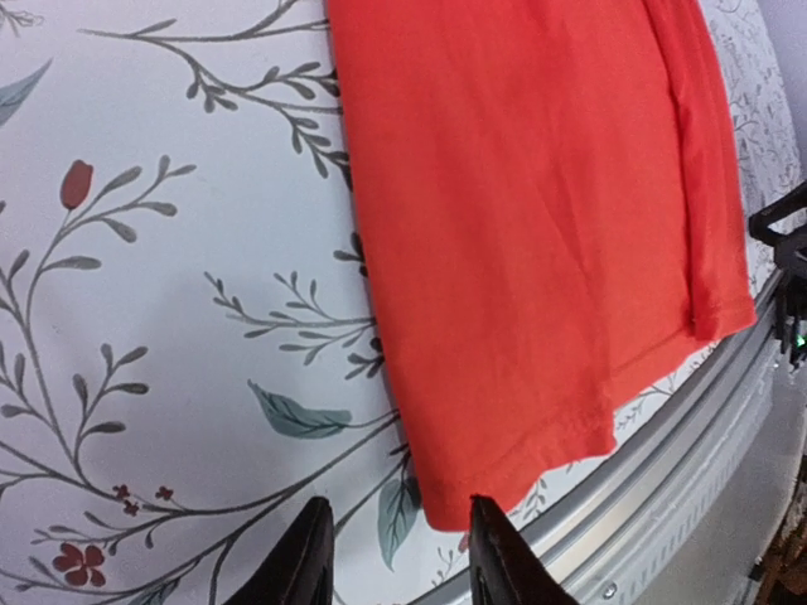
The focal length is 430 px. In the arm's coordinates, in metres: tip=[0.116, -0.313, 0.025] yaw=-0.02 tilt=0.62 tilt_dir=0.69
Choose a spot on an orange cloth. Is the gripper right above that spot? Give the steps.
Orange cloth: pixel (542, 144)
Spot straight below the gripper: (364, 479)
Error right in the picture ≈ 0.064 m
Error up in the picture ≈ 0.101 m
Picture right, in the arm's axes = (cos(yaw), sin(yaw)) = (cos(-0.02), sin(-0.02)) = (1.000, -0.020)
Picture up, in the arm's axes = (-sin(yaw), cos(yaw)) = (0.020, 1.000)
Move = error right × picture right + error up × picture up = 0.064 × (1.000, -0.020) + 0.101 × (0.020, 1.000) = (0.066, 0.100) m
Target = tip + move = (0.116, -0.313) + (0.066, 0.100) = (0.182, -0.213) m
Length of the move = √(0.066² + 0.100²) = 0.120 m
Lined up (within 0.02 m)? 0.120 ≥ 0.02, so no
